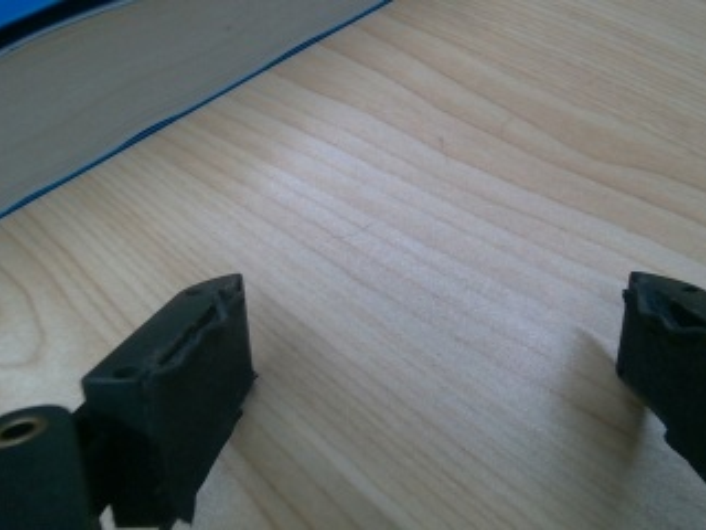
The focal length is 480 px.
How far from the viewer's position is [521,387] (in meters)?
0.10

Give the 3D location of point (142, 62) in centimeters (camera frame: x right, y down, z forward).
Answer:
(-5.4, -5.2, 12.8)

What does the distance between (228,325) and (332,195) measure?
0.186 ft

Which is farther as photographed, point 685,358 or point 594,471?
point 594,471

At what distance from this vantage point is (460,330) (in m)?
0.11

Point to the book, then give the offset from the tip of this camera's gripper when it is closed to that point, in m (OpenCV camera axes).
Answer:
(93, 100), offset (-0.084, -0.048, 0.016)

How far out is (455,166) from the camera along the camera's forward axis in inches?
5.08

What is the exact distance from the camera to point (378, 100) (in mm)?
142

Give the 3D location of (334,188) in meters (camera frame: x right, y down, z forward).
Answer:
(-0.005, -0.020, 0.128)

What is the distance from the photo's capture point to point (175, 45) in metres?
0.13

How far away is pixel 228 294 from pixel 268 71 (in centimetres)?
9.5

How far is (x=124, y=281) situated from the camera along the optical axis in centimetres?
11.8

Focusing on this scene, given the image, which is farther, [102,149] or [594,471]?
[102,149]

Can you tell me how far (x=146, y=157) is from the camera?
0.448ft

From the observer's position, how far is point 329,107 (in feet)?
0.47

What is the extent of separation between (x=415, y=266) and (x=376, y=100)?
0.06m

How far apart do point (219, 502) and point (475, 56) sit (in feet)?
0.46

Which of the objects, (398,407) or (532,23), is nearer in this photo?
(398,407)
